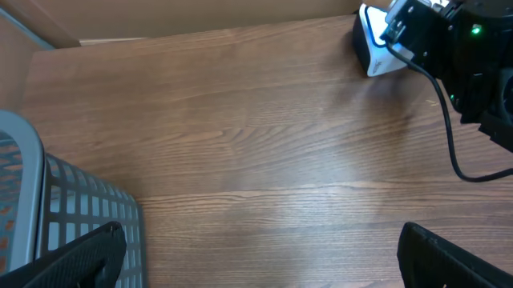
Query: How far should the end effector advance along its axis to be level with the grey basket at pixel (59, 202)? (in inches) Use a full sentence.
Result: The forward distance from the fingertips along the gripper's pointing direction to the grey basket at pixel (59, 202) is 5.7 inches.
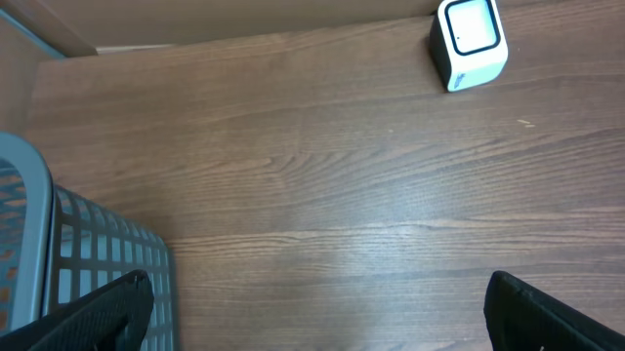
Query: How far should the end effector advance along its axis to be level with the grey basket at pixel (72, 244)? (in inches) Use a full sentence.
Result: The forward distance from the fingertips along the gripper's pointing direction to the grey basket at pixel (72, 244) is 5.7 inches.
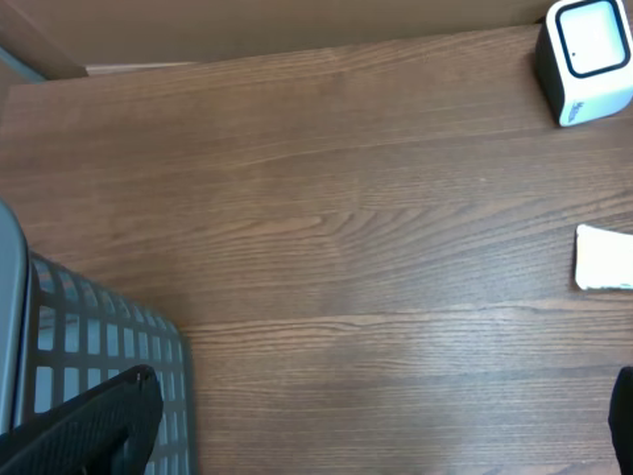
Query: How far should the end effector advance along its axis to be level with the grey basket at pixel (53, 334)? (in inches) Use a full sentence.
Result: The forward distance from the fingertips along the gripper's pointing direction to the grey basket at pixel (53, 334) is 5.7 inches.
